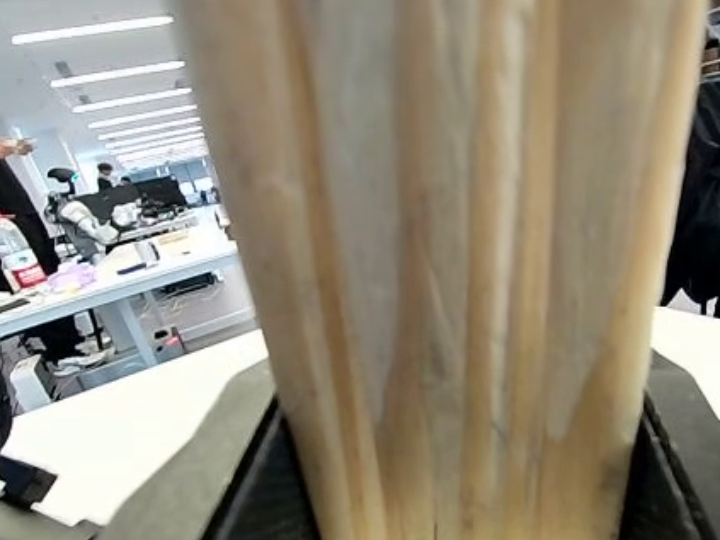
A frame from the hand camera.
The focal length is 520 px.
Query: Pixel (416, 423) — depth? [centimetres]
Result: 6.2
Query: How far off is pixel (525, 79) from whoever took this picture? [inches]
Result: 2.0
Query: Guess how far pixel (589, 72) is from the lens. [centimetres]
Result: 5.0
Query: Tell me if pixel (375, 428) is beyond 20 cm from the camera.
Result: no
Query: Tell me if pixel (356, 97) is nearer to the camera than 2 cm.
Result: no
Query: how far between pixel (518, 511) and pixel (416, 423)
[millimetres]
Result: 18
